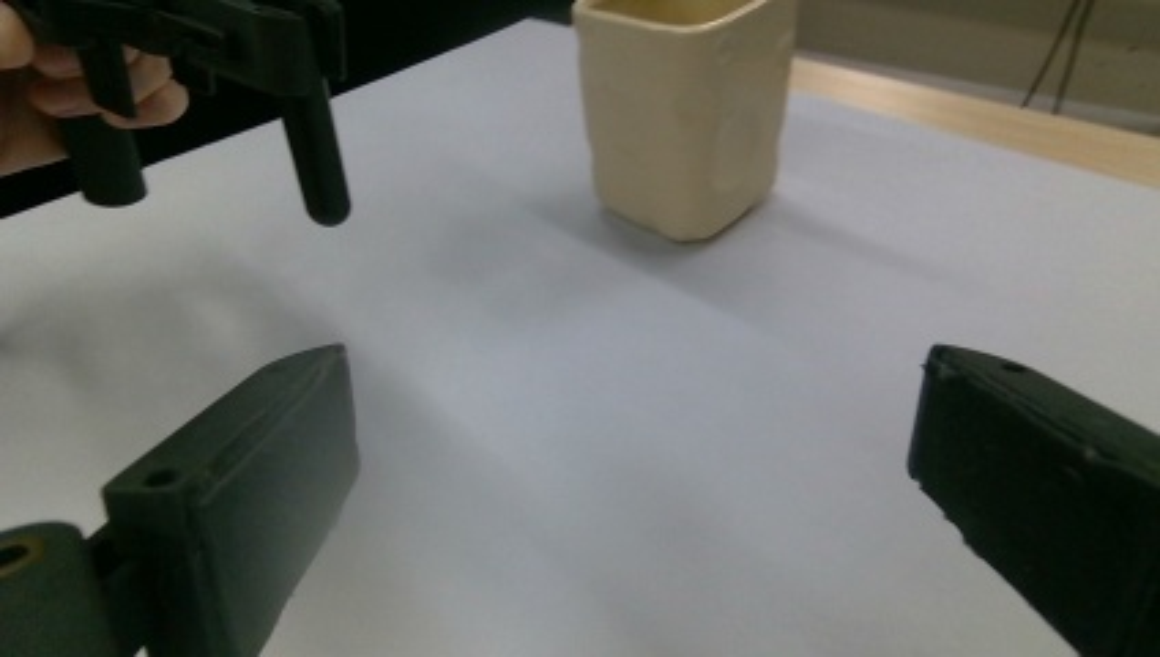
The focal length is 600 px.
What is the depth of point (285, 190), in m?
0.404
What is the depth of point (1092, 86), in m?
1.110
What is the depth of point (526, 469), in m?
0.222
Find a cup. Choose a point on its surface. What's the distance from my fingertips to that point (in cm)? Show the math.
Where the fingertips would meet: pixel (626, 362), depth ≈ 11.2 cm
Cup: pixel (682, 58), depth ≈ 23.5 cm
Ahead = object depth − fingertip depth = 23.5 − 11.2 = 12.3 cm
Right of the fingertips ≈ 3.2 cm
Down from the fingertips ≈ -11.3 cm
Straight-line distance = √(ahead² + right² + down²) = √(12.3² + 3.2² + (-11.3)²) = 17.0 cm
